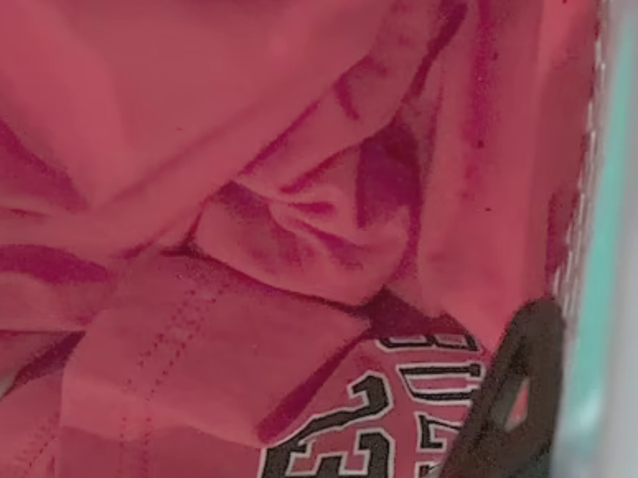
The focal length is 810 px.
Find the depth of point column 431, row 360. 0.189 m
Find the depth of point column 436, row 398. 0.187 m
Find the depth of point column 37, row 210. 0.184 m
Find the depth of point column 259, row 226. 0.192 m
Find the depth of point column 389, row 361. 0.190 m
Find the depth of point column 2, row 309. 0.210 m
